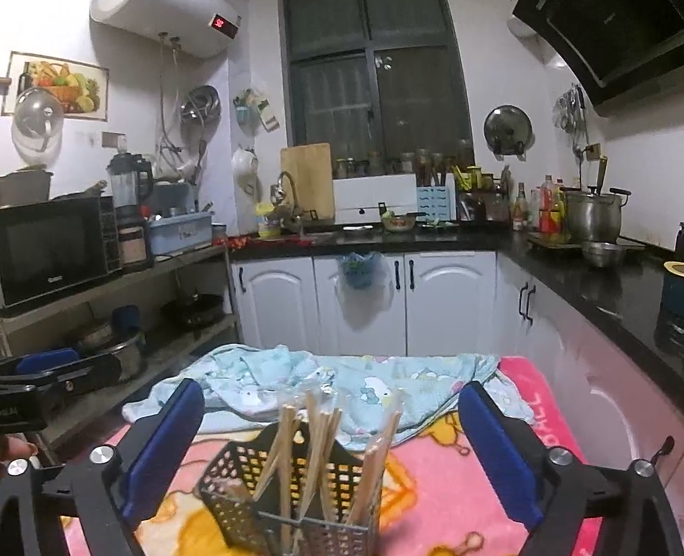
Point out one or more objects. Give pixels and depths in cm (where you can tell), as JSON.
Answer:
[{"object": "microwave", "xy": [48, 251], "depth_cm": 67.7}, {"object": "crumpled light blue cartoon cloth", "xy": [362, 384], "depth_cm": 60.2}, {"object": "dark perforated utensil basket", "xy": [334, 538], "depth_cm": 23.9}, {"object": "black countertop", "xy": [637, 312]}]

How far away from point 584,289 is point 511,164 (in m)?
1.41

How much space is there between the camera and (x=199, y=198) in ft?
6.15

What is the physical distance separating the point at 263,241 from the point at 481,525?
4.986 ft

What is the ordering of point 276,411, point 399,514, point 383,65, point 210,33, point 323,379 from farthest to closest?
point 383,65
point 210,33
point 323,379
point 276,411
point 399,514

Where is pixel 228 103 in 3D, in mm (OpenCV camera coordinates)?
(-655, -1030, 1725)

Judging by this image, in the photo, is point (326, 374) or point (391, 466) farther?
point (326, 374)

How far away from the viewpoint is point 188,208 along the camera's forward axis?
1.54 m

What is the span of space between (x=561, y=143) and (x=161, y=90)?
2.25 metres

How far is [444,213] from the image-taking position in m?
1.85

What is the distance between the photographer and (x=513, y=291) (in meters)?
1.14

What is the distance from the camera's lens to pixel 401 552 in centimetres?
27.9

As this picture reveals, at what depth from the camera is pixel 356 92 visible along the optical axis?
200.7 cm

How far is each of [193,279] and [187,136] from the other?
2.821ft

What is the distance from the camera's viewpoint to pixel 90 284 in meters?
0.83

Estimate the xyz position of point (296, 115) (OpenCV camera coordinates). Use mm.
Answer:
(-297, -1100, 2091)

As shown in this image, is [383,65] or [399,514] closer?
[399,514]

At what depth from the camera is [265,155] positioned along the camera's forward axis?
2041mm
